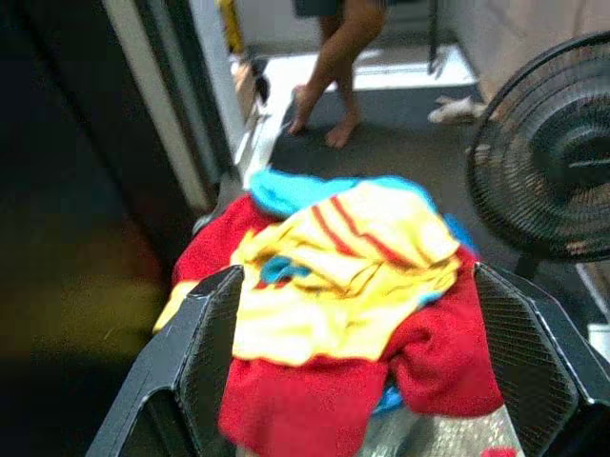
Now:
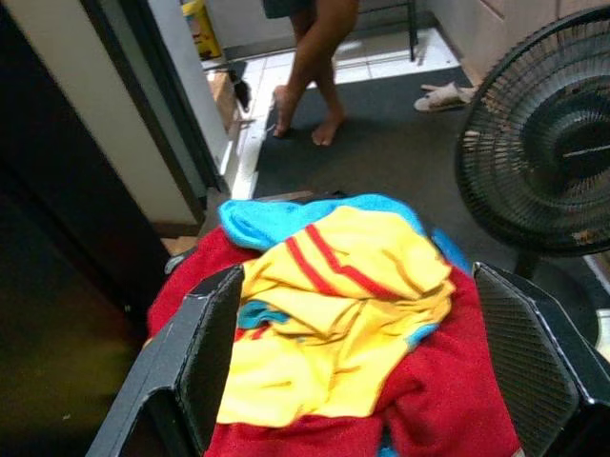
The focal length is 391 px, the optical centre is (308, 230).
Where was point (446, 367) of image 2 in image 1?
[450, 324]
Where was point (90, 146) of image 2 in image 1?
[141, 104]
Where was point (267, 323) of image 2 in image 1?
[288, 277]
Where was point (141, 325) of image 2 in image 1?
[168, 273]
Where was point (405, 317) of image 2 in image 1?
[414, 284]
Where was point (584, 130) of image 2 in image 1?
[591, 143]
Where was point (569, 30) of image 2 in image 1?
[585, 48]
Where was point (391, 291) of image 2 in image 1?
[403, 259]
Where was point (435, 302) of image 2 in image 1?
[441, 273]
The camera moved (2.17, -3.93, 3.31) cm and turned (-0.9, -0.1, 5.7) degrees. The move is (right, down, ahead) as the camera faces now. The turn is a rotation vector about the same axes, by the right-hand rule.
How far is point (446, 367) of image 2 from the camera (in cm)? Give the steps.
Match in image 1: (450, 324)
Lens distortion: small
Corrected for the turn = (450, 324) rotated by (0.9, 0.1, -5.7) degrees = (459, 303)
Parallax in y = 303 - 367 = -64 px
Pixels from centre = 303 - 230 = 73 px
Depth = (focal length * move down - pixels from centre * move ahead) / parallax = (391 * (-3.93) - 73 * 3.31) / (-64) = (-1536.63 - 241.63) / (-64) = -1778.26 / (-64) = 27.8 cm
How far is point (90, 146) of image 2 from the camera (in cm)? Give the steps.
Match in image 1: (141, 104)
Lens distortion: small
Corrected for the turn = (141, 104) rotated by (0.9, 0.1, -5.7) degrees = (129, 115)
Parallax in x = 129 - 90 = 39 px
Pixels from centre = 129 - 308 = -179 px
Depth = (focal length * move right - pixels from centre * move ahead) / parallax = (391 * 2.17 - (-179) * 3.31) / 39 = (848.47 - (-592.49)) / 39 = 1440.96 / 39 = 36.9 cm
